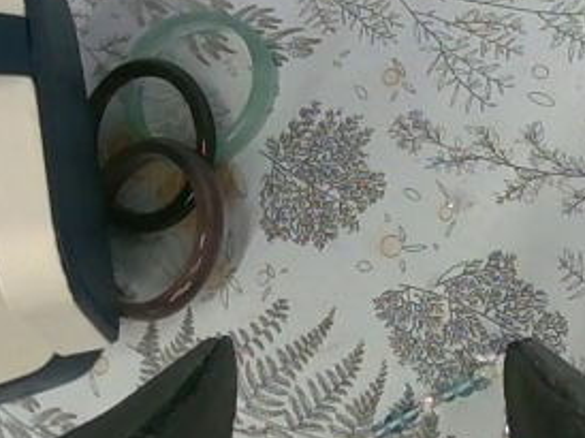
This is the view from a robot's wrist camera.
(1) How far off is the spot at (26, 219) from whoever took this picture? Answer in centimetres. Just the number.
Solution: 25.3
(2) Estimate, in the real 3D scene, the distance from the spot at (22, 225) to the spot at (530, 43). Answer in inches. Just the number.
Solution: 8.0
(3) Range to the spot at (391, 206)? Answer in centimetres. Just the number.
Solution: 33.9
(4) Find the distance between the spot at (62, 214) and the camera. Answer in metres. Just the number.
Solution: 0.264
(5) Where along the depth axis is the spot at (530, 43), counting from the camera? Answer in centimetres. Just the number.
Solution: 32.9
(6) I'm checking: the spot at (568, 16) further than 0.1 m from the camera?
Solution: Yep
